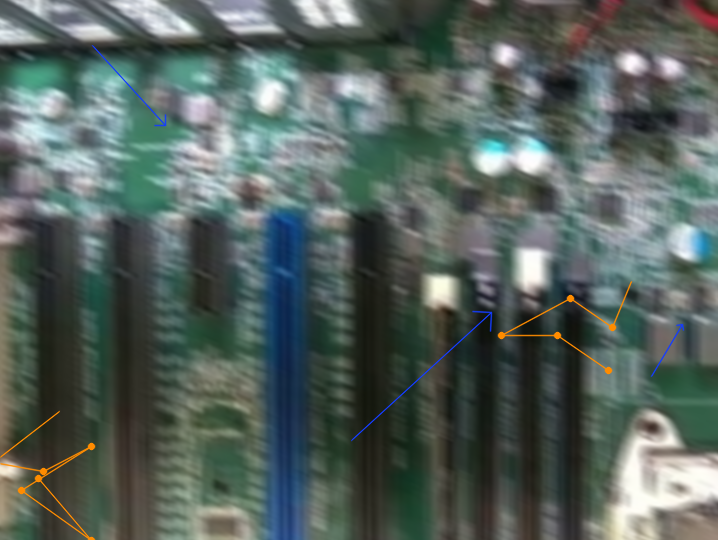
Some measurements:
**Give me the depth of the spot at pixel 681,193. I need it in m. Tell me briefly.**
0.19 metres.

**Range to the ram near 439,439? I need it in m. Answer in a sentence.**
That's 0.19 metres.

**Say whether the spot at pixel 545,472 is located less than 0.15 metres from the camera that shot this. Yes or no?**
no

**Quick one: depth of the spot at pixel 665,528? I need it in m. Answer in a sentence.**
It's about 0.19 metres away.

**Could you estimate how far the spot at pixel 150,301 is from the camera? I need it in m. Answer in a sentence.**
It's roughly 0.21 metres from the lens.

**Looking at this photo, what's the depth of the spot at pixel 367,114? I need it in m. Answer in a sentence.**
It's 0.21 metres away.

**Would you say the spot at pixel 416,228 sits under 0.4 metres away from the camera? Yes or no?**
yes

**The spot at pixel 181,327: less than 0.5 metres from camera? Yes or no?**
yes

